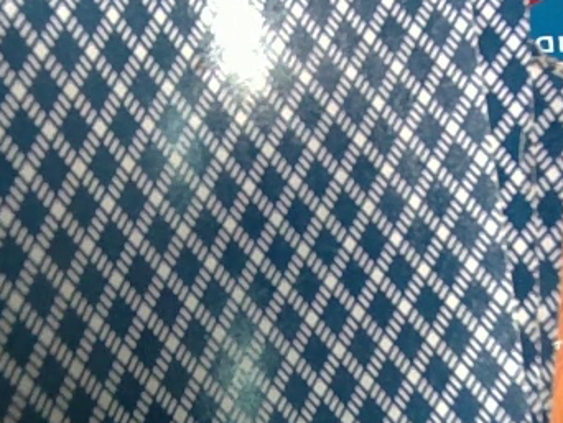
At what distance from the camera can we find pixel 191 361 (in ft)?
0.18

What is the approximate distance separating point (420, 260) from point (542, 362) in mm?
16

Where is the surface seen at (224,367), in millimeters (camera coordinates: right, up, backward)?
(-5, -13, -56)

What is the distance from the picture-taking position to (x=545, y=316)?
0.06 m

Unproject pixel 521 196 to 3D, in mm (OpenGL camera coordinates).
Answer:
(22, 1, -61)

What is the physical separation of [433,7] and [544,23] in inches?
6.52

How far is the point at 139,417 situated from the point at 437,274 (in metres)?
0.03

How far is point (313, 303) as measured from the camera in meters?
0.06

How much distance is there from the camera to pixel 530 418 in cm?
5.9

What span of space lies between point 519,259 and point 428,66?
0.78 inches

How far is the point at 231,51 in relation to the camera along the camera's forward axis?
5.5cm

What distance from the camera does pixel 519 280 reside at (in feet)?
0.20

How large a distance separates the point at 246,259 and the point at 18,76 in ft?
0.08

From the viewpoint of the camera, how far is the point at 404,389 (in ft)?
0.19

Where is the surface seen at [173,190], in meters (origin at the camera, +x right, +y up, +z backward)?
(-0.009, 0.002, -0.054)

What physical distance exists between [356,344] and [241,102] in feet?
0.08

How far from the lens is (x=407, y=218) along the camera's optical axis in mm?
58

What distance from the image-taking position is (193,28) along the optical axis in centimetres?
5.4
